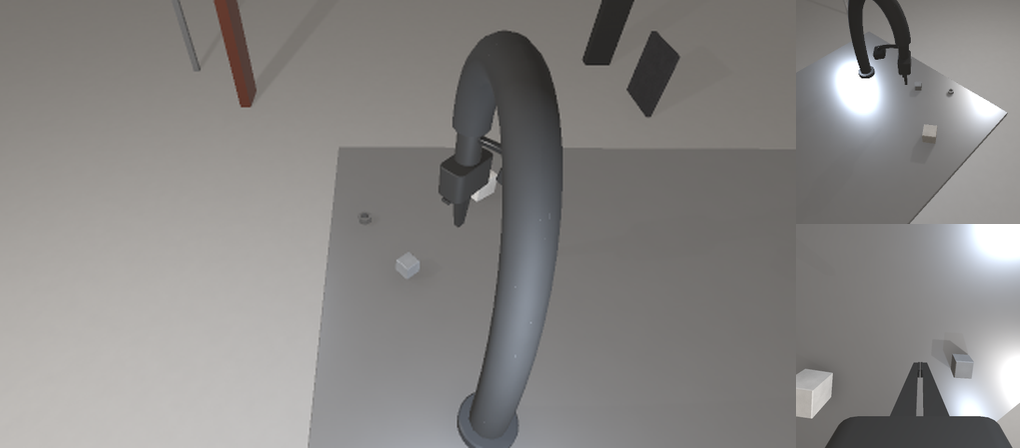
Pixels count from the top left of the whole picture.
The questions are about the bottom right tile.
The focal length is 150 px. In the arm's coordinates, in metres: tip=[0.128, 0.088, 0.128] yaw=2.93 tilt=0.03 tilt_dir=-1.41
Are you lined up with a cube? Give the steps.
Cube: pixel (962, 366)
Going straight down, the gripper lands at: (921, 337)
Error right in the image ≈ 0.073 m
Error up in the image ≈ -0.043 m
Image right, in the arm's axes = (cos(yaw), sin(yaw)) = (cos(2.93), sin(2.93)) = (-0.978, 0.210)
Image up, in the arm's axes = (-sin(yaw), cos(yaw)) = (-0.210, -0.978)
Move = error right * image right + error up * image up = 0.073 * (-0.978, 0.210) + (-0.043) * (-0.210, -0.978) = (-0.062, 0.057) m
Target = tip + move = (0.128, 0.088) + (-0.062, 0.057) = (0.066, 0.145) m
Length of the move = sqrt((-0.062)^2 + 0.057^2) = 0.084 m
Lined up (within 0.02 m)? 0.084 >= 0.02, so no
